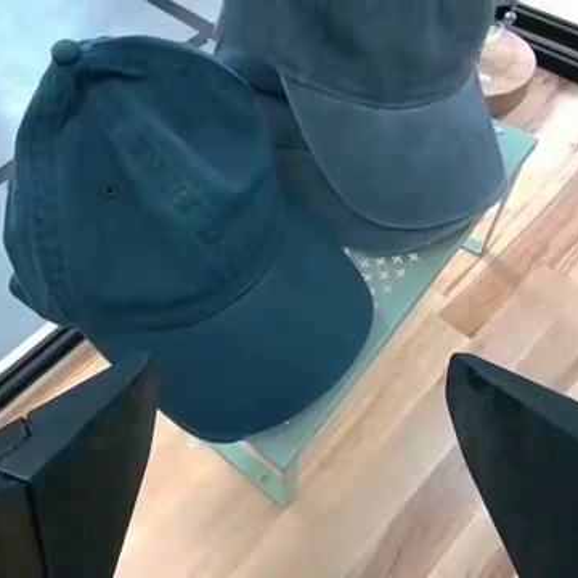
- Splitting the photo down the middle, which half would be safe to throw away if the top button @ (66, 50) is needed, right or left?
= right
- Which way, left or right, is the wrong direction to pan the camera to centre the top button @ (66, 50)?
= right
